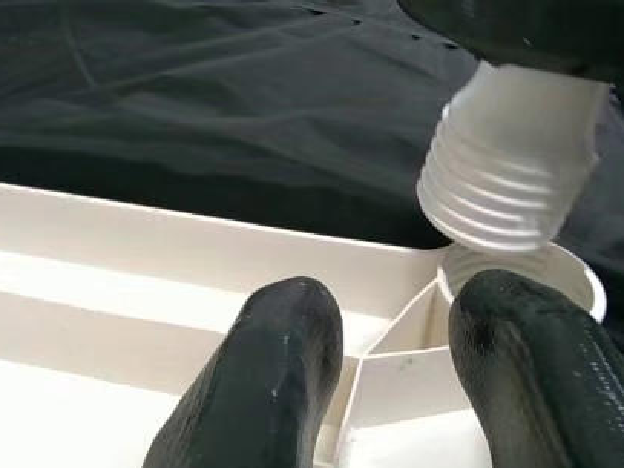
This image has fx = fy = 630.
In terms of distance from the camera, does pixel column 322, row 169 exceed pixel column 190, row 63? -> no
Which has more distance from the camera: pixel column 78, row 402 or pixel column 302, row 281? -> pixel column 78, row 402
Compute the depth of pixel column 318, row 304 in camera coordinates. -> approx. 9.6cm
Report the depth value at pixel column 463, row 103. -> approx. 18.8cm
Work out how far pixel column 128, row 163 is from the camera's viewpoint. -> approx. 29.1cm
What distance is there between pixel column 463, row 103 and pixel column 128, row 163? -> approx. 16.6cm
How much is the distance from pixel column 322, row 169 to pixel column 318, row 304? -> approx. 20.9cm
